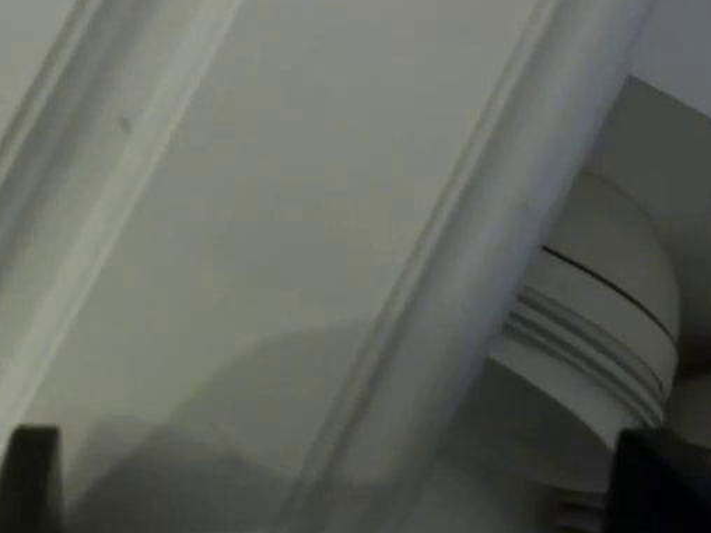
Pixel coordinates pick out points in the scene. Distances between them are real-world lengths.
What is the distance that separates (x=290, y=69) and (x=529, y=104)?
0.119ft

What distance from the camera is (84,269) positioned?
0.515 ft

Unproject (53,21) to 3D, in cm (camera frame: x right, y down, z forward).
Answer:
(-4.9, -4.0, 16.5)

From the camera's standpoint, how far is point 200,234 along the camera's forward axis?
158 mm

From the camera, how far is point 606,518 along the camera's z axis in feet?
0.566

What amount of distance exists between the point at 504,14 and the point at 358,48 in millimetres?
22

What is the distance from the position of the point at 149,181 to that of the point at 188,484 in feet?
0.157

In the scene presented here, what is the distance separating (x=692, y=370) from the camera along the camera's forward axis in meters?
0.610

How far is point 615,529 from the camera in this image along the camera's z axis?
0.553 feet

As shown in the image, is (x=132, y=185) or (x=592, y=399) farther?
(x=592, y=399)

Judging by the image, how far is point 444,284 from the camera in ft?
0.521

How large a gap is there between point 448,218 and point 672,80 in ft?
0.789

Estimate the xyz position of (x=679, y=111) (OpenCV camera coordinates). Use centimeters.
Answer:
(10.8, -5.2, 38.6)

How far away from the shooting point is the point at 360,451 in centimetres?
15.4

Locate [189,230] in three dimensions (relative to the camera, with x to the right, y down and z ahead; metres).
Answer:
(-0.026, -0.006, 0.158)

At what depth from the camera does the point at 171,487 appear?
0.492 ft

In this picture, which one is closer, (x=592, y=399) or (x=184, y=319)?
(x=184, y=319)

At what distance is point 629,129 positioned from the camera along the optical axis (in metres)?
0.412

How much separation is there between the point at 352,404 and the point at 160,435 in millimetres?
29

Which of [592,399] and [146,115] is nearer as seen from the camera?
[146,115]
